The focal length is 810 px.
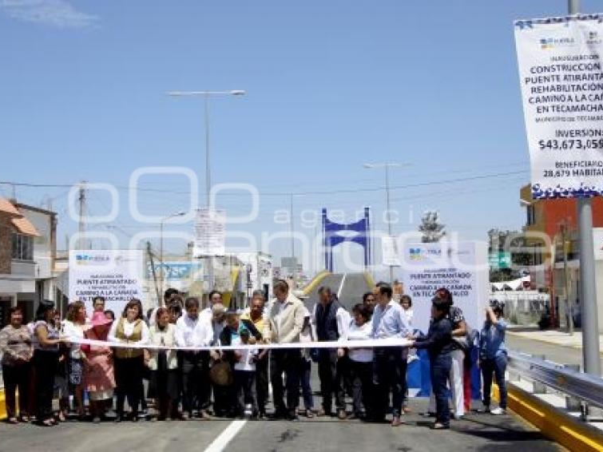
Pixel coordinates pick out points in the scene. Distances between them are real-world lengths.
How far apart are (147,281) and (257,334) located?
2353 inches

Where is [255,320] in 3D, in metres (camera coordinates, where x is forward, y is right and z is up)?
(12.45, -0.71, -1.45)

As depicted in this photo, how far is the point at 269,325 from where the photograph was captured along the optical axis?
12.4m

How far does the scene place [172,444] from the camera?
32.4 feet

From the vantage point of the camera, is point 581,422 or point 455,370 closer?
point 581,422

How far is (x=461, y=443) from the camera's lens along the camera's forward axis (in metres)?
9.82

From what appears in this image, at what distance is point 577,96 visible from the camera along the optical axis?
1009cm

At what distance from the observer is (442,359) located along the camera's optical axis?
11.0 meters

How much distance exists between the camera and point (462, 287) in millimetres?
14128

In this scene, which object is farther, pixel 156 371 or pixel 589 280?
pixel 156 371

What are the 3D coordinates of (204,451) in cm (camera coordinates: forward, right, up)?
(936, -112, -260)

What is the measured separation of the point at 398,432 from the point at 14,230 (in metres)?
39.4

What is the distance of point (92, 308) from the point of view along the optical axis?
51.1 feet

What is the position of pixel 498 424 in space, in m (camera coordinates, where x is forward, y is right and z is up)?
(11.32, 2.74, -2.76)

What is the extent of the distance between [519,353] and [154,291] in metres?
59.2

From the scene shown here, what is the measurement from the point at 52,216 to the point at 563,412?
49004 mm

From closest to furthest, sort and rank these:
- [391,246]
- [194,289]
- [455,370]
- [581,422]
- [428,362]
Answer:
[581,422]
[455,370]
[428,362]
[391,246]
[194,289]

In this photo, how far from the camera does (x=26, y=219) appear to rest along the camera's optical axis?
1971 inches

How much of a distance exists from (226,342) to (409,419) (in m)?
2.98

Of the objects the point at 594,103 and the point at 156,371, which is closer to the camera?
the point at 594,103

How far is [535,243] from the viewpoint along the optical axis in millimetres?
63768

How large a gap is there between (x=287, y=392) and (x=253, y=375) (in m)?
0.61

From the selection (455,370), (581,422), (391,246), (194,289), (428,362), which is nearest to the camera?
(581,422)
